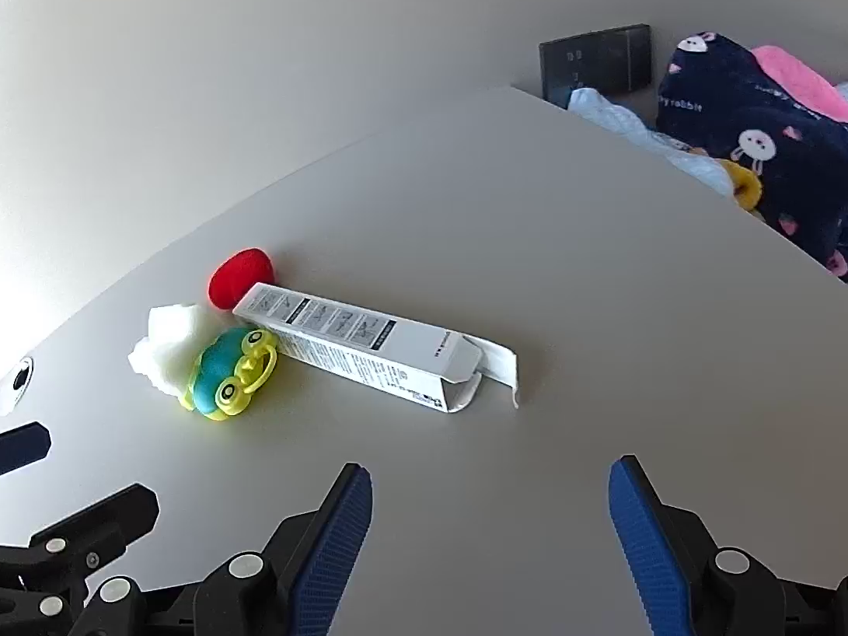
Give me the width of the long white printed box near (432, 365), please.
3.6 centimeters
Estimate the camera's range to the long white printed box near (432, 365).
20.8 centimeters
